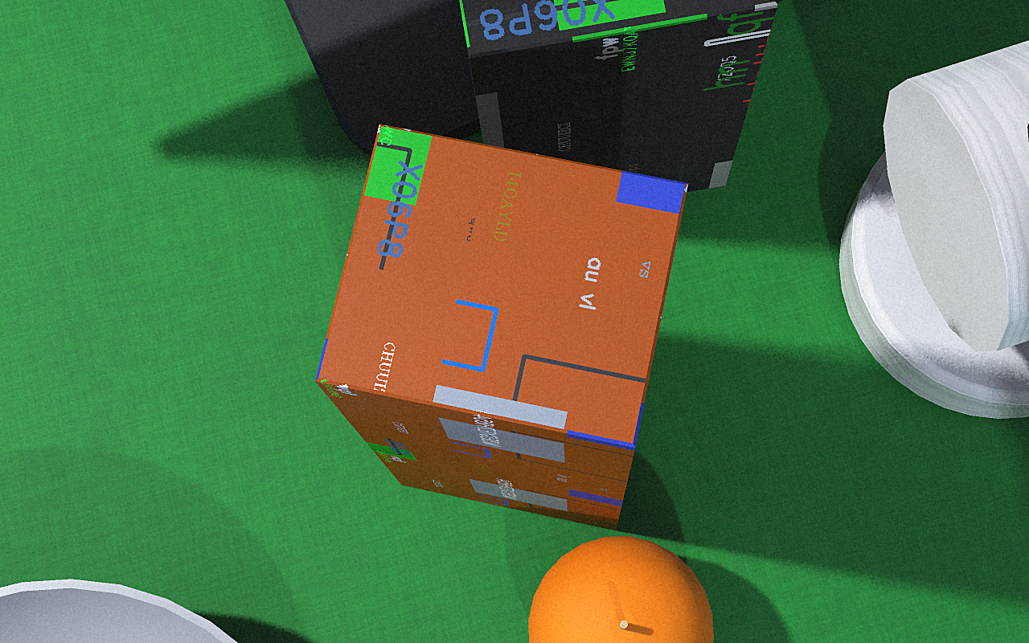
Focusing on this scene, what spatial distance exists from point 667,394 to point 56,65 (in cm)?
27.7

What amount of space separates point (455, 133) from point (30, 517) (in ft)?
0.710

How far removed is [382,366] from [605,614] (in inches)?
6.30

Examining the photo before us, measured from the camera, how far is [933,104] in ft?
1.477

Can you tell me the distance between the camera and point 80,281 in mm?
601

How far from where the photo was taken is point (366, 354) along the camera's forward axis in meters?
0.387

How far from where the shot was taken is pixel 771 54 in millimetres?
612

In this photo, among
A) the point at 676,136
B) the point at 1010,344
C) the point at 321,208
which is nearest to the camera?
the point at 1010,344

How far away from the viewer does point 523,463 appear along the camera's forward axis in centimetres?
44.9

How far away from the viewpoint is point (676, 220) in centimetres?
39.2

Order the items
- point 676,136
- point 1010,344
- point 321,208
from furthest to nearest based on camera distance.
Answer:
point 321,208, point 676,136, point 1010,344

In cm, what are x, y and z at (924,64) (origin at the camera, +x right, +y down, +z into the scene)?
(16.1, -10.1, 60.9)

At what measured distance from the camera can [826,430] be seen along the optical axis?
576 millimetres

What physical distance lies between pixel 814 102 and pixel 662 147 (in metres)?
0.094

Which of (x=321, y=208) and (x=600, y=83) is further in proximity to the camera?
(x=321, y=208)

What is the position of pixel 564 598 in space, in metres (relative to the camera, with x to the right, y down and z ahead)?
(0.017, 0.092, 0.514)

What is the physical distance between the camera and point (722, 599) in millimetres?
564

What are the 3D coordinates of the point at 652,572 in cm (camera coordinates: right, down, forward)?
(4.6, 8.3, 51.4)

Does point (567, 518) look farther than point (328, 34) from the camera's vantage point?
No

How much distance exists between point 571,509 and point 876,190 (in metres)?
0.160

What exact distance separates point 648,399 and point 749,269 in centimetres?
6.4

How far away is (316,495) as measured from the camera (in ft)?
1.897

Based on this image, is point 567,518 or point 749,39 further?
point 567,518
